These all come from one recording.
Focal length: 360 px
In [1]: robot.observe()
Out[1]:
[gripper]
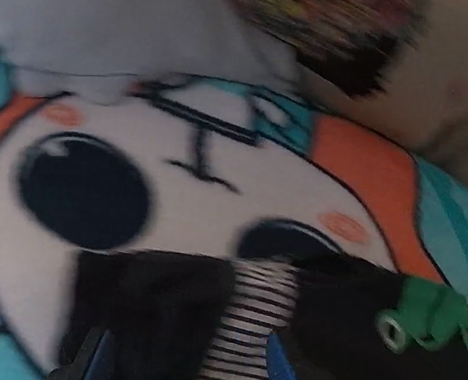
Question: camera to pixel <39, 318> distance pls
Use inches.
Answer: 7.0

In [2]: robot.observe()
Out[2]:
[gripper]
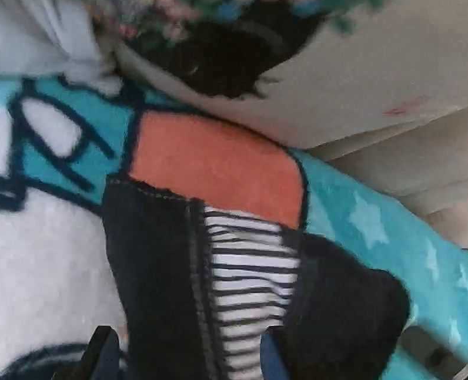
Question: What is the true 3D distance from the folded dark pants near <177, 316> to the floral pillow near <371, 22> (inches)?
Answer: 5.2

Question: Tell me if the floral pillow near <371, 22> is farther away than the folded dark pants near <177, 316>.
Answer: no

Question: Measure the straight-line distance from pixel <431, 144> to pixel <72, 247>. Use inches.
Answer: 12.3

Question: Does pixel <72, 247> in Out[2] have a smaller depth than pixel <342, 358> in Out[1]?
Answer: yes

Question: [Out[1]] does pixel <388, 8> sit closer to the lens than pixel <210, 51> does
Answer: yes

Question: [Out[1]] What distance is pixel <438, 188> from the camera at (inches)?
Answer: 14.7

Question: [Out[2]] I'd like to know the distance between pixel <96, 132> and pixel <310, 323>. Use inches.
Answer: 5.9

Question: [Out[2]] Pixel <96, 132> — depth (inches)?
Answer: 7.3

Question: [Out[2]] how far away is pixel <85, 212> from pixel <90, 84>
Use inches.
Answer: 3.1

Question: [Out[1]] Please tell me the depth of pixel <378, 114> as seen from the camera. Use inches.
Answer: 13.4

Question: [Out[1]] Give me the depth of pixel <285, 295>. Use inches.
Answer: 7.9

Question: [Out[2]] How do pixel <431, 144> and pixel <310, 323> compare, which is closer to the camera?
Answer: pixel <310, 323>

